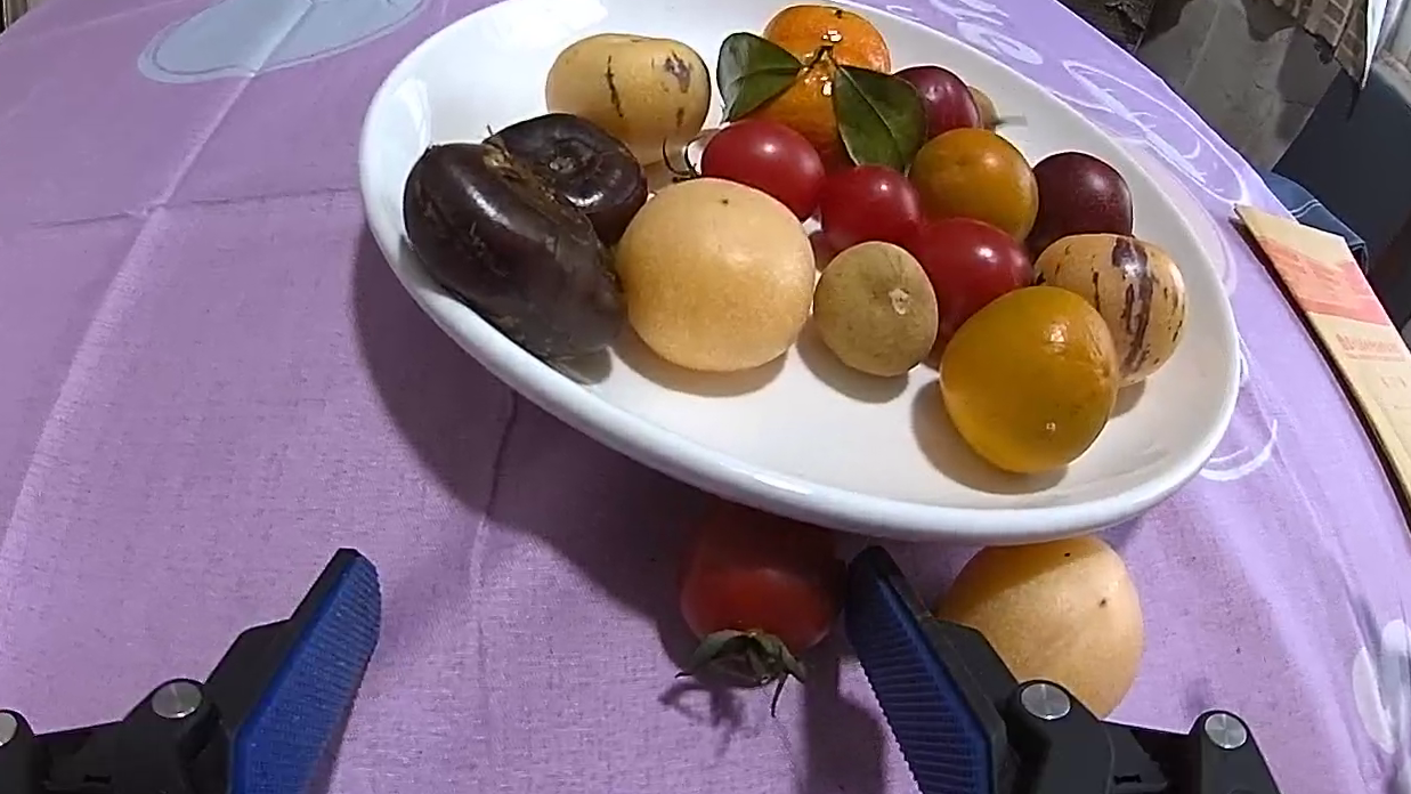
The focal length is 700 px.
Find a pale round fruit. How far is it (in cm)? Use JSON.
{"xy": [719, 269], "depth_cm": 13.3}
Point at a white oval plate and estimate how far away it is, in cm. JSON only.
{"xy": [813, 439], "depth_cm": 14.0}
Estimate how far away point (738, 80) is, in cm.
18.7
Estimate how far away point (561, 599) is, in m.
0.129
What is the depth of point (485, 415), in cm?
15.6
